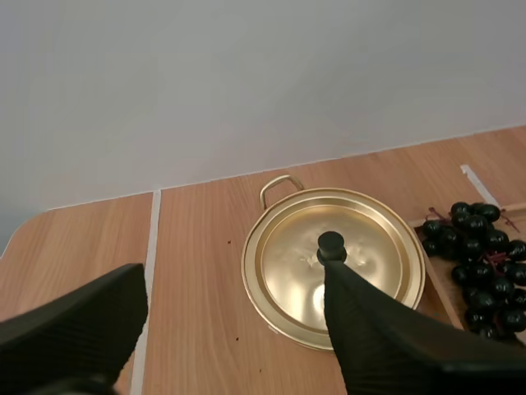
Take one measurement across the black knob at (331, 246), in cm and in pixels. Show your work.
True span ≈ 2.3 cm
Endpoints: (318, 249), (344, 245)
Span in the image = √((344 − 318)² + (249 − 245)²) = 26 px
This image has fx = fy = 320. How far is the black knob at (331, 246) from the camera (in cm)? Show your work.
Depth = focal length × true span ÷ span in the image = 320 × 2.3 ÷ 26 = 28.3 cm
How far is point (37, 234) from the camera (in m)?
0.47
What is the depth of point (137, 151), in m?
0.43
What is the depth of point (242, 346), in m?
0.34
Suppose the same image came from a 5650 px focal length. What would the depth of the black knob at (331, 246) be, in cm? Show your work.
Depth = focal length × true span ÷ span in the image = 5650 × 2.3 ÷ 26 = 499.8 cm
